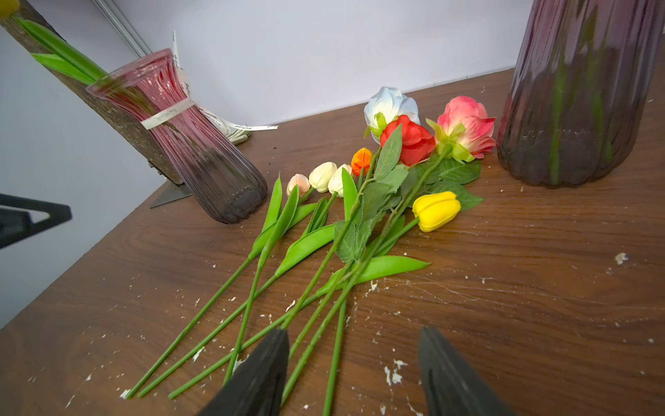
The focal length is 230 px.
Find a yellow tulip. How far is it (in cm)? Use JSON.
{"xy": [437, 208], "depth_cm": 22.7}
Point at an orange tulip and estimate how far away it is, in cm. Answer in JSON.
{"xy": [361, 161], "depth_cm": 32.5}
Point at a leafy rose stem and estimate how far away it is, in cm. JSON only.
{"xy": [356, 272], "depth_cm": 22.8}
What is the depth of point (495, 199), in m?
0.24
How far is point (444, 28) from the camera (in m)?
0.42
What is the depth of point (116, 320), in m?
0.34
